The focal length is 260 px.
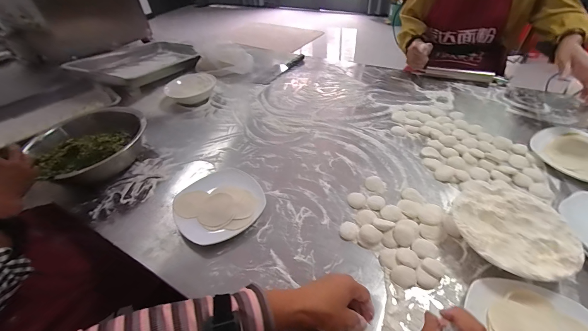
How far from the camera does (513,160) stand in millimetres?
604

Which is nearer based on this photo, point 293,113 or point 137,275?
point 137,275

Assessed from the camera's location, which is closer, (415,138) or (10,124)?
(415,138)

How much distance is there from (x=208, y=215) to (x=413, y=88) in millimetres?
757

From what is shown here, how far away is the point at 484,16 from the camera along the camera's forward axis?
0.88 m

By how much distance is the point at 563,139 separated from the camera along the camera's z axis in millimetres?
624

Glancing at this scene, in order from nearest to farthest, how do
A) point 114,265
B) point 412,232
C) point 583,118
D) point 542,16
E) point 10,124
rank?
point 412,232 → point 114,265 → point 583,118 → point 542,16 → point 10,124

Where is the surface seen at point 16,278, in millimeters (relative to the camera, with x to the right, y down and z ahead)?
(-476, 194, 449)

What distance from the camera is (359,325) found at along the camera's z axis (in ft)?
1.18

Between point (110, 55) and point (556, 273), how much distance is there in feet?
4.94

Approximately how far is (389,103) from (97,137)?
83.0cm

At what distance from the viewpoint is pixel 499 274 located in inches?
16.77

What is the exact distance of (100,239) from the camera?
61.2 cm

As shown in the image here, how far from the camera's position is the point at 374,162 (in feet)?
2.07

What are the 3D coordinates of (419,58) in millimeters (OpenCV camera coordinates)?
(416, -357, 869)

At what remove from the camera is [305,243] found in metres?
0.49

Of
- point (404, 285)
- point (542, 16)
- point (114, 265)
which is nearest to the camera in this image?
point (404, 285)

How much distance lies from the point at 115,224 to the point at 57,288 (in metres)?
0.15

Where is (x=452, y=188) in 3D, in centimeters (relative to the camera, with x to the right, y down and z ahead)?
(34.0, 4.9, 56.1)

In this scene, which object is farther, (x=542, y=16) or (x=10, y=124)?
(x=10, y=124)

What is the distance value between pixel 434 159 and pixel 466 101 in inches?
12.93

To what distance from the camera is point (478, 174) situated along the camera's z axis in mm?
577

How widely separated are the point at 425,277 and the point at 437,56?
2.911 ft
